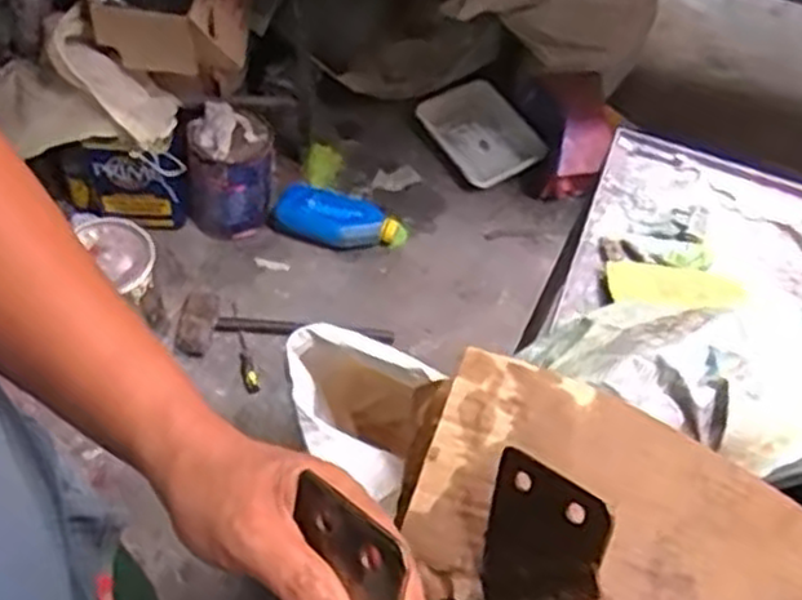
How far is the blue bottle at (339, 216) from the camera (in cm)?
180.0
